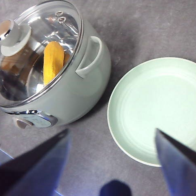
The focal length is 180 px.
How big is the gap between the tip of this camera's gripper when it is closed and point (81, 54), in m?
0.21

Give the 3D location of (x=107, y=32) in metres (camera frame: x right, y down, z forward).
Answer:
(0.025, -0.175, 0.490)

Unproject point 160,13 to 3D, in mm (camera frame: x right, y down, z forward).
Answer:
(148, -200, 428)

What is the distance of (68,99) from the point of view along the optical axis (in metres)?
0.33

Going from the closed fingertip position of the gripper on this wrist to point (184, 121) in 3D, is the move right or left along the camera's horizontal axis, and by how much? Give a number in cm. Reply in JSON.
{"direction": "right", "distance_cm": 13.7}

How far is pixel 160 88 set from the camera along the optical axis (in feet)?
1.15

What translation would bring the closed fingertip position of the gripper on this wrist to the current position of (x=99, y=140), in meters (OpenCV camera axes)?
(-0.008, 0.061, 0.246)

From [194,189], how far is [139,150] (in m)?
0.25

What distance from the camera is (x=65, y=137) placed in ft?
0.39

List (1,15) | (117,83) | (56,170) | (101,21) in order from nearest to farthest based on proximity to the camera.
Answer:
1. (56,170)
2. (117,83)
3. (101,21)
4. (1,15)

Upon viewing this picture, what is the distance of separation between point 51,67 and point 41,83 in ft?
0.29

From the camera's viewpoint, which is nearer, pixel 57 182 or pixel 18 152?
pixel 57 182

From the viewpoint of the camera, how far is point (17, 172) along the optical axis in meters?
0.07

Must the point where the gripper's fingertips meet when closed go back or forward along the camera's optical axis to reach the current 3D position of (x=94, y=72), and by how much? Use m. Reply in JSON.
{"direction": "forward", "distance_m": 0.201}

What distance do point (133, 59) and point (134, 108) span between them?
0.12 m

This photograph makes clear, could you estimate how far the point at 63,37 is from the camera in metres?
0.44

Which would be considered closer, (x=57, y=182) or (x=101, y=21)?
(x=57, y=182)

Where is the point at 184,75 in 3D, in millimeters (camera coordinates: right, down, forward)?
(160, -41, 330)

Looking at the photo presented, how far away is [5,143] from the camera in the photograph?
50.8 centimetres

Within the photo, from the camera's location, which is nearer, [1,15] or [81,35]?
[81,35]

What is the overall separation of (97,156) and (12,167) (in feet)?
0.98

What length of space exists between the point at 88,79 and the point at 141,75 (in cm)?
11.3

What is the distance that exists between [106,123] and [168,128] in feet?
0.42

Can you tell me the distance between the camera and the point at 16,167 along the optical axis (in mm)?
81

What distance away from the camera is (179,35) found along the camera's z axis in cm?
38.0

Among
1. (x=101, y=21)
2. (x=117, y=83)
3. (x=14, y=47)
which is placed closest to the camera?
(x=117, y=83)

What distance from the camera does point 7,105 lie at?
0.33 metres
